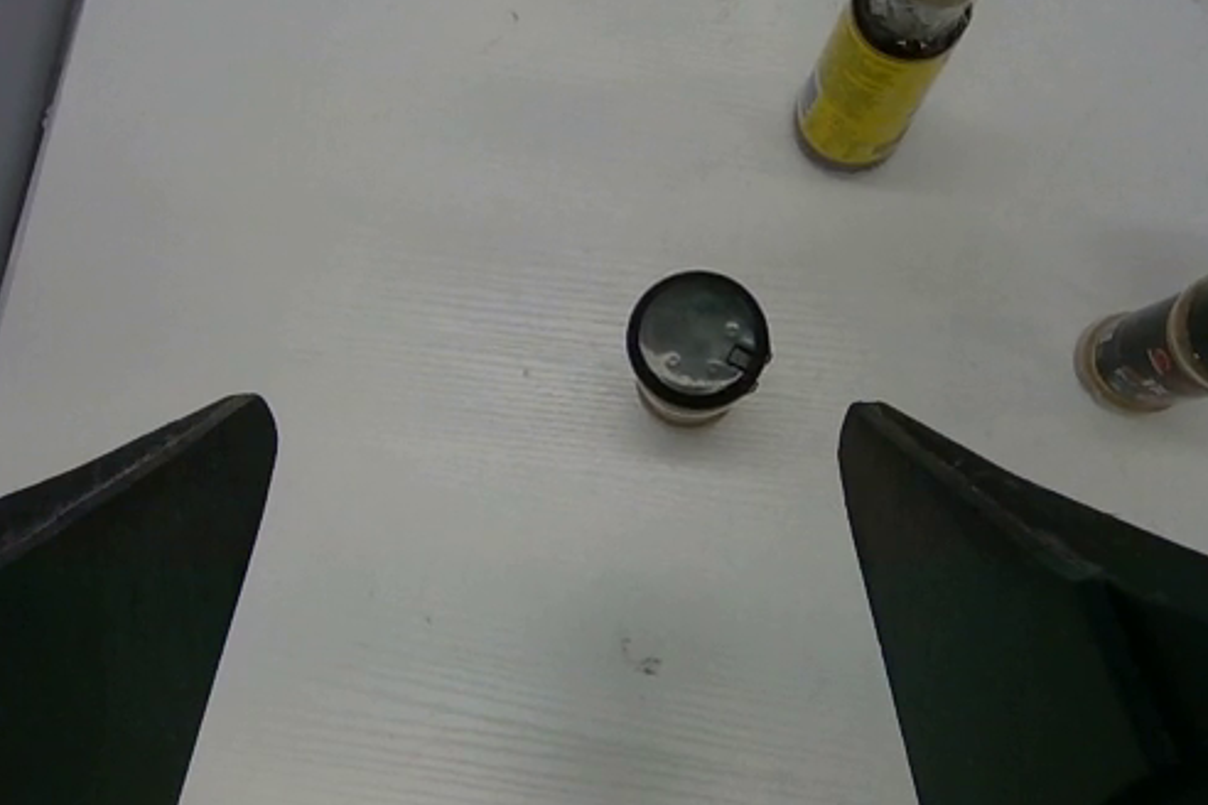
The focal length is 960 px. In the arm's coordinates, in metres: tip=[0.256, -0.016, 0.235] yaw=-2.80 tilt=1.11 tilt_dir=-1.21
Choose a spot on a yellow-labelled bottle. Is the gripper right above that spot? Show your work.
Yellow-labelled bottle: pixel (899, 30)
Where the gripper would land: (600, 485)
Gap right in the picture ~ 0.092 m
Gap up in the picture ~ 0.127 m
Picture right, in the arm's axes = (cos(yaw), sin(yaw)) = (cos(-2.80), sin(-2.80)) = (-0.942, -0.335)
Picture up, in the arm's axes = (-sin(yaw), cos(yaw)) = (0.335, -0.942)
Move = gap right * picture right + gap up * picture up = 0.092 * (-0.942, -0.335) + 0.127 * (0.335, -0.942) = (-0.044, -0.150) m
Goal = tip + move = (0.256, -0.016) + (-0.044, -0.150) = (0.212, -0.166) m
Distance to move = sqrt((-0.044)**2 + (-0.150)**2) = 0.156 m
Lined up (within 0.02 m)? 0.156 >= 0.02, so no
